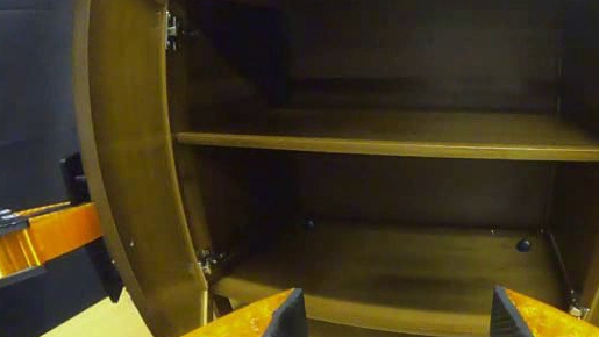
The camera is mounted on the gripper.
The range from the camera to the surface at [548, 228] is 23.7 inches.
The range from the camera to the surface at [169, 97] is 17.9 inches.
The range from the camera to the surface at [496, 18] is 21.6 inches.
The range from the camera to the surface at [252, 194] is 27.1 inches.
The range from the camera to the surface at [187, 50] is 18.6 inches.
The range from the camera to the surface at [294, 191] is 33.3 inches.
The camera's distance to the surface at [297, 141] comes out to 16.3 inches.
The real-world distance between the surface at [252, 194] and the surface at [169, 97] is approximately 11.5 inches.
